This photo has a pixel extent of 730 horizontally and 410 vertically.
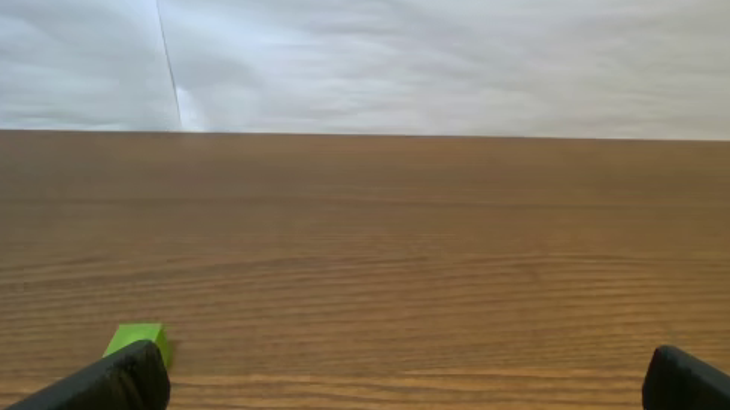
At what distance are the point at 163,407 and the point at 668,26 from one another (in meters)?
0.642

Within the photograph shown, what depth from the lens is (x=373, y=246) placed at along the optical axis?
1.390 feet

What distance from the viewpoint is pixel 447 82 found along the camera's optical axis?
59.6 centimetres

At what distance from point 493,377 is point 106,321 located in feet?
0.880

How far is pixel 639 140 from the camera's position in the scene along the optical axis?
0.619 m

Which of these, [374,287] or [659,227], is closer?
[374,287]

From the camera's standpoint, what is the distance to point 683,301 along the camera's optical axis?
354 millimetres

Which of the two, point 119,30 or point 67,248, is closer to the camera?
point 67,248

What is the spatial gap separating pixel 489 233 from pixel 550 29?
276mm

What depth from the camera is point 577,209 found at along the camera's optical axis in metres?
0.474

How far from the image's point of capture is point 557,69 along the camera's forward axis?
0.579m

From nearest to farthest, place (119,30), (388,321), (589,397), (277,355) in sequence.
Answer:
1. (589,397)
2. (277,355)
3. (388,321)
4. (119,30)

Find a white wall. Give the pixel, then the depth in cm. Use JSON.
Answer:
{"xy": [450, 38], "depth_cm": 56.9}

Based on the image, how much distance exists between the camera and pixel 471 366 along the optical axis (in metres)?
0.308

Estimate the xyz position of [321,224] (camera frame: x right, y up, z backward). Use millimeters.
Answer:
(-40, -18, -455)

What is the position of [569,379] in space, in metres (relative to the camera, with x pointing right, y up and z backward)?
(0.130, -0.111, -0.296)

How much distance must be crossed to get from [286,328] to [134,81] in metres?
0.421

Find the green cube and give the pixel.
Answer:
[137, 331]

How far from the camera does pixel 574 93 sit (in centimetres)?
59.3
